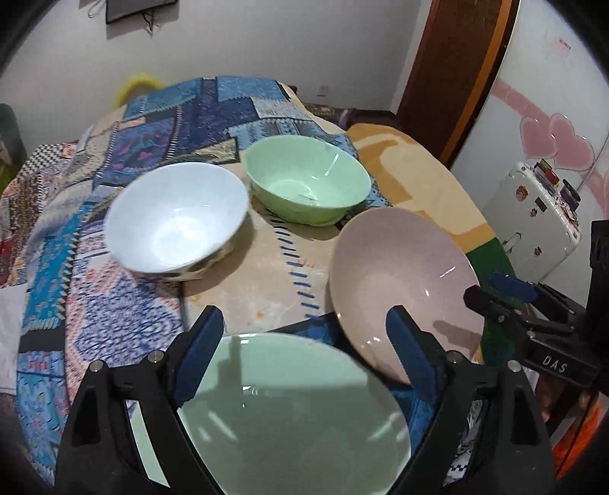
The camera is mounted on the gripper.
Quick one: depth of the pink plate @ (396, 274)? A rough figure will do.
approx. 23 cm
Tell me the distance from the viewpoint to the pale green plate @ (289, 411). A rough figure will do.
approx. 13 cm
I'd like the distance from the camera to point (132, 323). A rough figure will do.
approx. 16 cm
Tell me how much more distant the green bowl @ (308, 177) is than the white spotted bowl @ (174, 217). A rough figure will do.
approx. 7 cm
What's the distance from my viewpoint to point (262, 58)? A rough figure will do.
approx. 110 cm
Is it the case that point (324, 86) is closer to the camera than point (123, 216)?
no
In three-dimensional space, how far apart are the white spotted bowl @ (174, 217) and the green bowl @ (308, 177)? A rough figure will do.
approx. 17 cm
